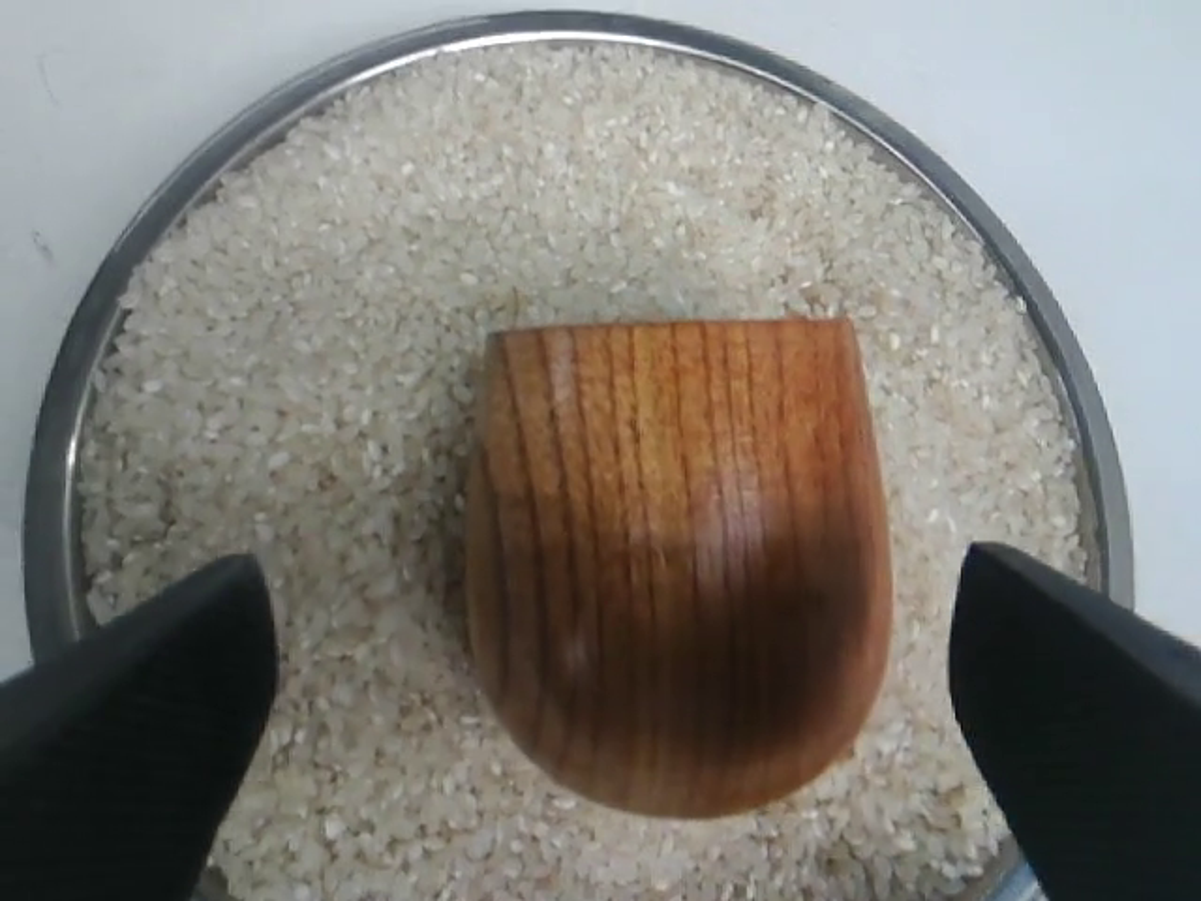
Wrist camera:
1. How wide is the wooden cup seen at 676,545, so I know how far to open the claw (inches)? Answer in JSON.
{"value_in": 2.6}
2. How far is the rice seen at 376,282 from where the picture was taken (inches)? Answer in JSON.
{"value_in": 7.7}
